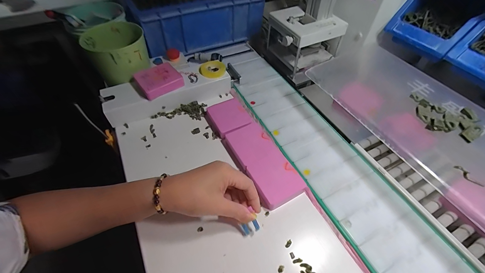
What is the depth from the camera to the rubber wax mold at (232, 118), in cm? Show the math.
Opposite edges: (209, 124), (242, 106)
Real size parallel to the image plane ≈ 7.5 cm
Apparent size = sqrt((242 - 209)^2 + (124 - 106)^2) = 38 px
Focal length ≈ 230 px
Distance = focal length * real size / apparent size = 230 * 7.5 / 38 = 45.4 cm
